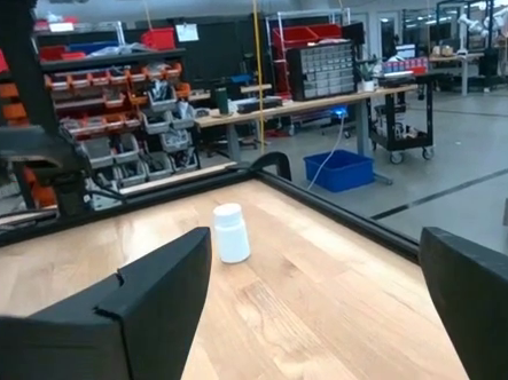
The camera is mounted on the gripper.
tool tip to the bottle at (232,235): 0.38 m
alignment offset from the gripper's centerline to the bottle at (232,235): left 0.07 m, down 0.18 m
